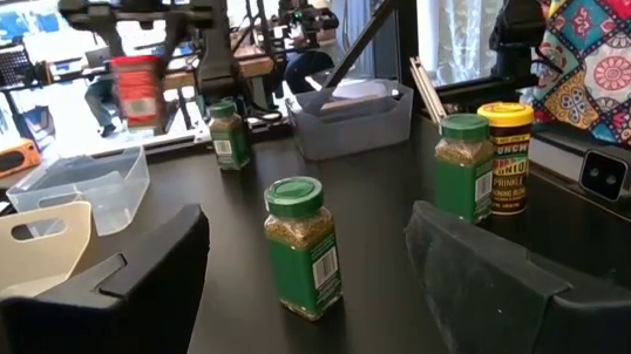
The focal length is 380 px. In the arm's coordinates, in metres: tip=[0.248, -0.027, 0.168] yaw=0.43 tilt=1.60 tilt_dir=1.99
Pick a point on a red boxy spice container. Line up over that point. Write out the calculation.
Red boxy spice container: pixel (137, 90)
Where the gripper would land: below the image
Offset right in the image ≈ -0.155 m
Offset up in the image ≈ 0.321 m
Image right, in the arm's axes = (cos(yaw), sin(yaw)) = (cos(0.43), sin(0.43)) = (0.909, 0.417)
Image up, in the arm's axes = (-sin(yaw), cos(yaw)) = (-0.417, 0.909)
Move = offset right × image right + offset up × image up = -0.155 × (0.909, 0.417) + 0.321 × (-0.417, 0.909) = (-0.275, 0.227) m
Target = tip + move = (0.248, -0.027) + (-0.275, 0.227) = (-0.027, 0.200) m
Distance to move = √((-0.275)² + 0.227²) = 0.357 m
Lined up before moving (within 0.02 m)? 0.357 ≥ 0.02, so no
